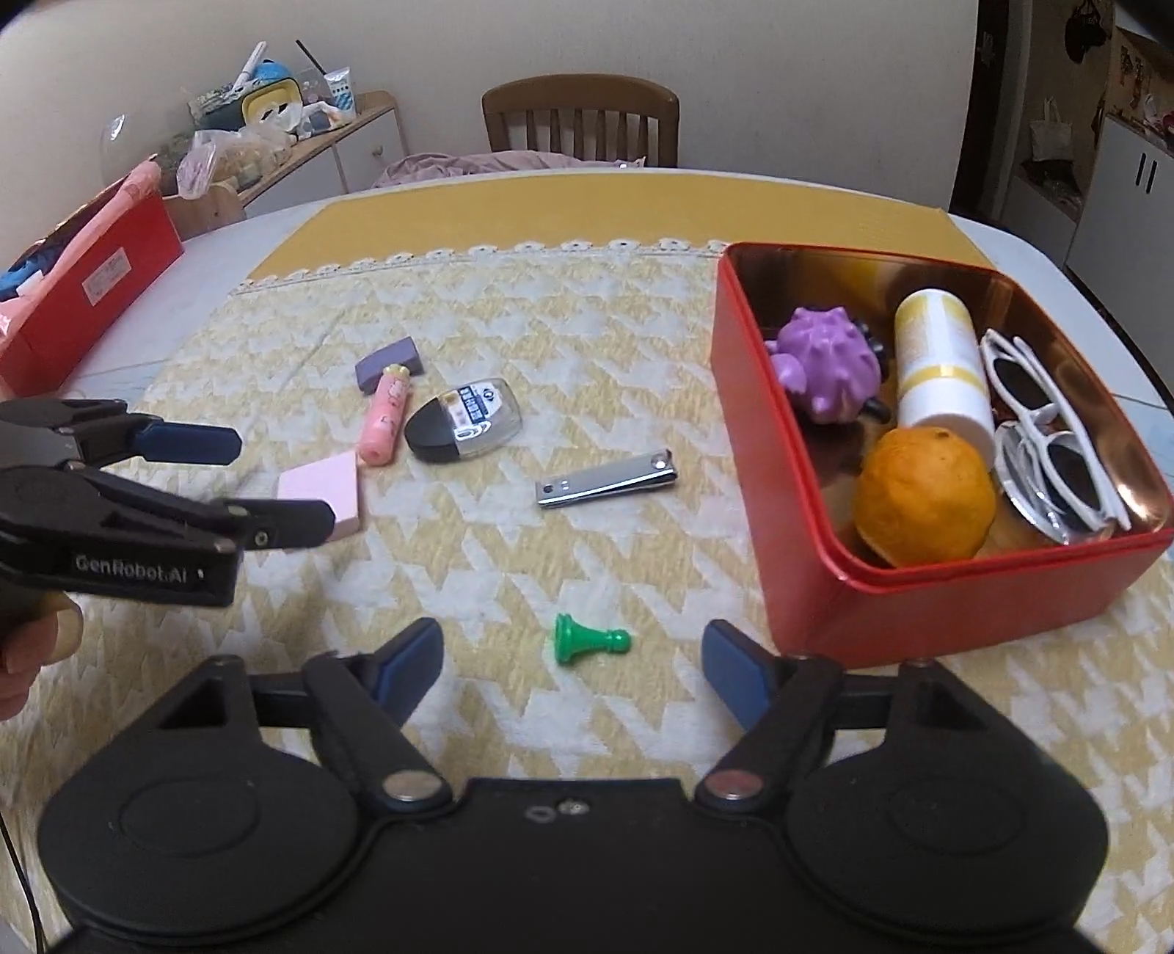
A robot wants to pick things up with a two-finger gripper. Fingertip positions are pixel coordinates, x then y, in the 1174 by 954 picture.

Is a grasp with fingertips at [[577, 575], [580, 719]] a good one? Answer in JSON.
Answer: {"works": true}

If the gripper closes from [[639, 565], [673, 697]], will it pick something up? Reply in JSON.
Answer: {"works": false, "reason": "misses"}

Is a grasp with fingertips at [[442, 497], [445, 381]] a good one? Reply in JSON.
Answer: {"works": true}

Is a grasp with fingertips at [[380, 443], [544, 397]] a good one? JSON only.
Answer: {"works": false, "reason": "blocked"}

